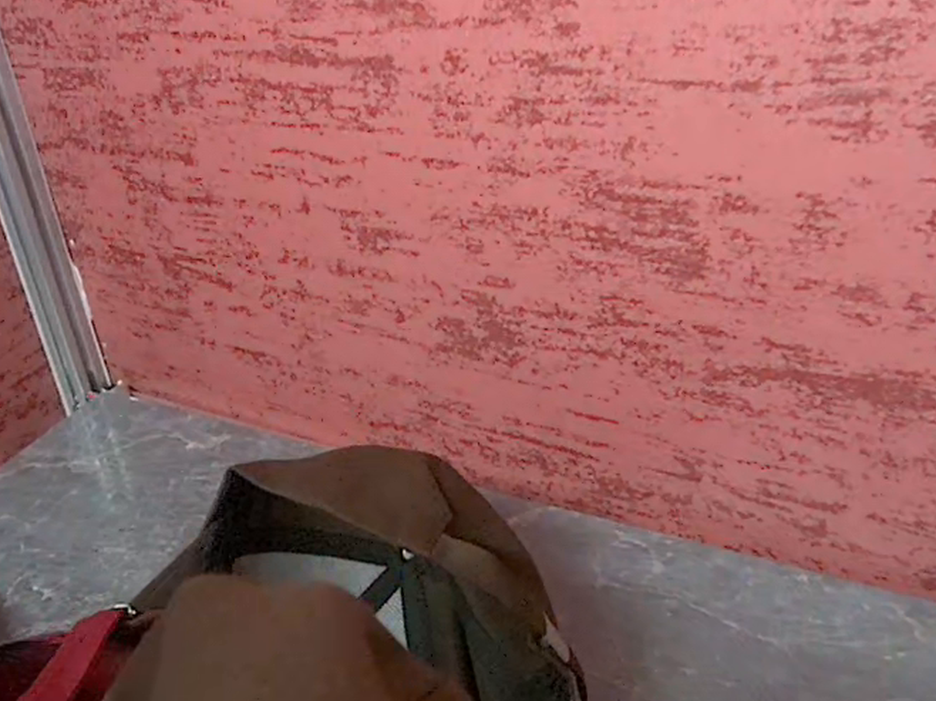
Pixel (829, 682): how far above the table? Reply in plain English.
Its height is 0.0 centimetres.
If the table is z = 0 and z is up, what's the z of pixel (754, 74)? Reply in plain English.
It's 27.9 centimetres up.
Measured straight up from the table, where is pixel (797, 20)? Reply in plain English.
It's 30.3 centimetres up.
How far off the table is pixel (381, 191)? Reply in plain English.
It's 19.9 centimetres up.
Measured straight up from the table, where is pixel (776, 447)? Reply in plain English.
Its height is 7.4 centimetres.
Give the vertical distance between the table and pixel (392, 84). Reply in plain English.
It's 26.6 centimetres up.
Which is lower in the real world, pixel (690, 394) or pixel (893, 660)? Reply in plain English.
Pixel (893, 660) is lower.
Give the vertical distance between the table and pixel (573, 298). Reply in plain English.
Its height is 14.7 centimetres.
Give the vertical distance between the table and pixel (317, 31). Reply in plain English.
Its height is 29.6 centimetres.
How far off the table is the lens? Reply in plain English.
The camera is at 42.1 centimetres.
